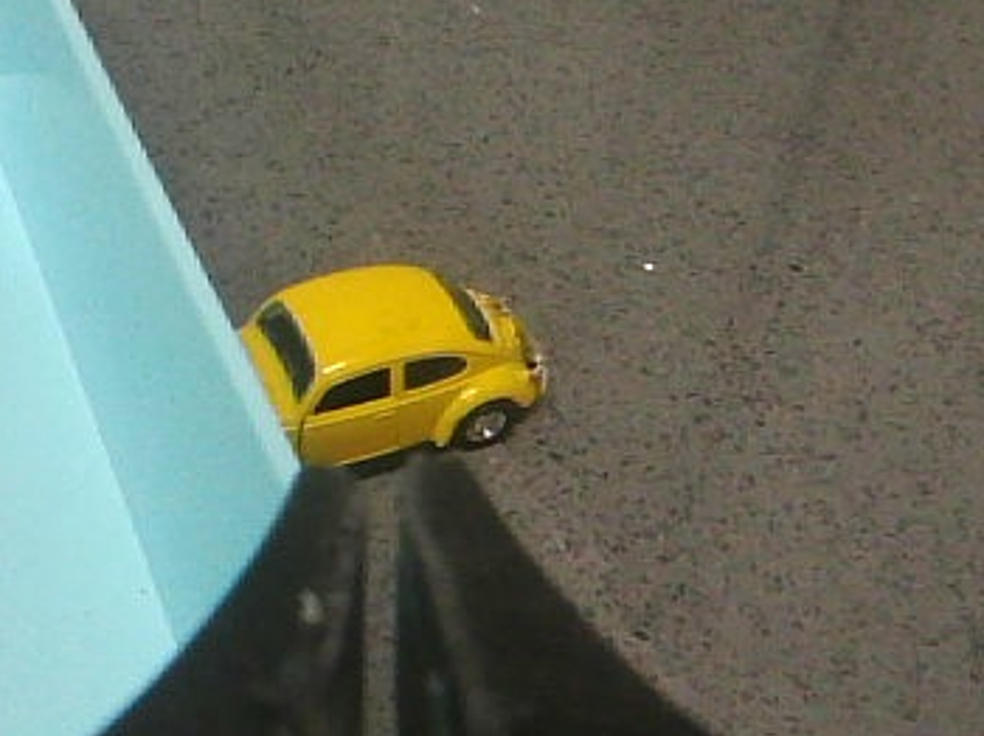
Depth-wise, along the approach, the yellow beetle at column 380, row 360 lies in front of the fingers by 21.2 centimeters.
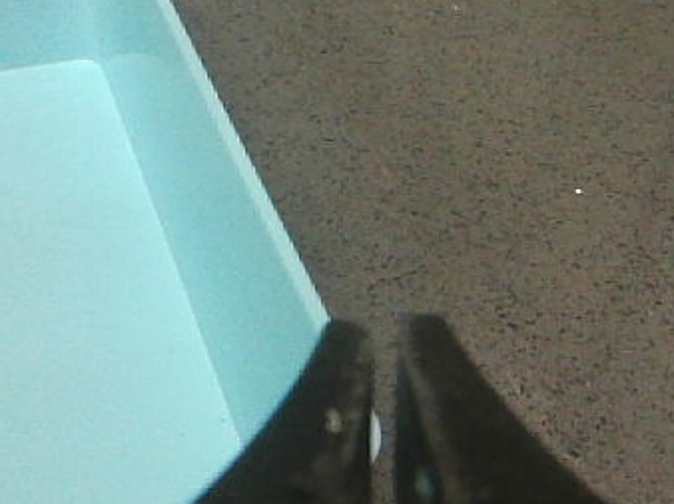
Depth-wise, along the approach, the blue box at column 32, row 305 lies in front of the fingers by 22.0 centimeters.
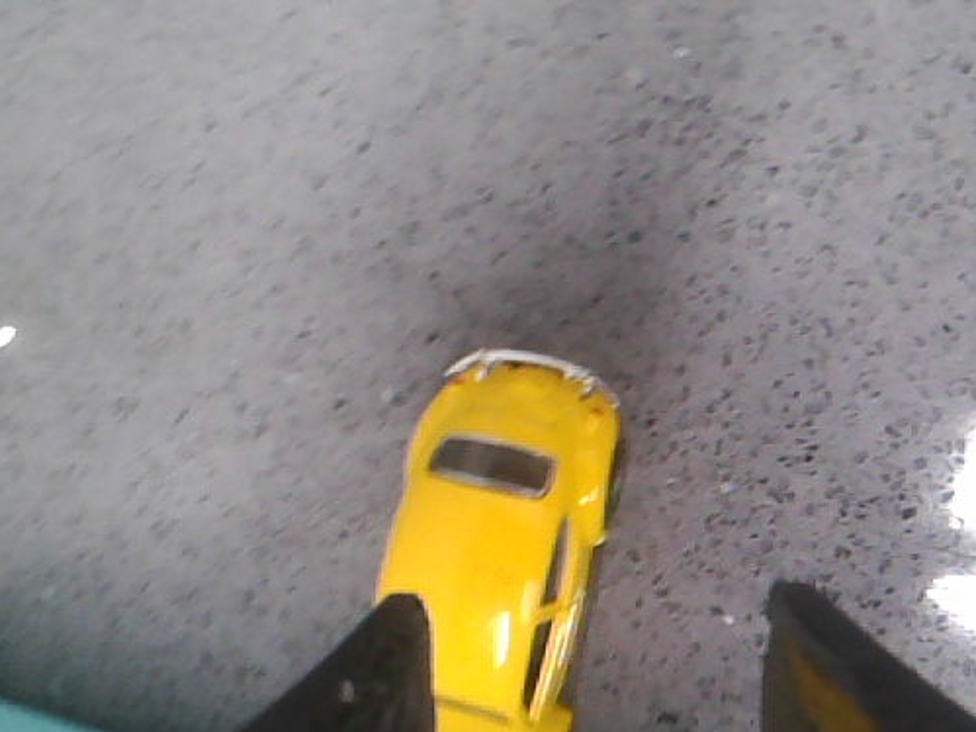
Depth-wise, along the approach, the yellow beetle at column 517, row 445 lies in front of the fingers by 8.9 centimeters.
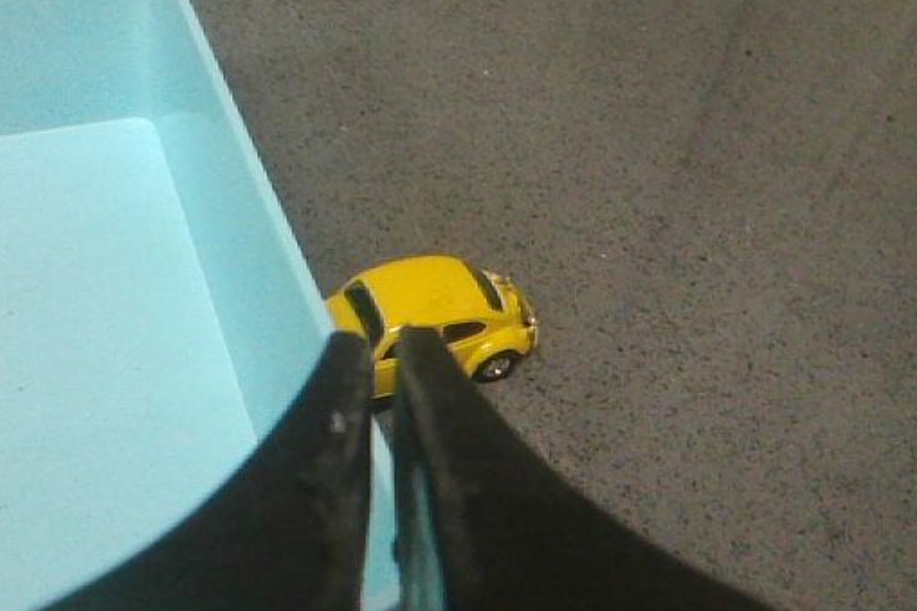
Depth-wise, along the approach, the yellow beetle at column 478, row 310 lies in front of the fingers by 19.8 centimeters.
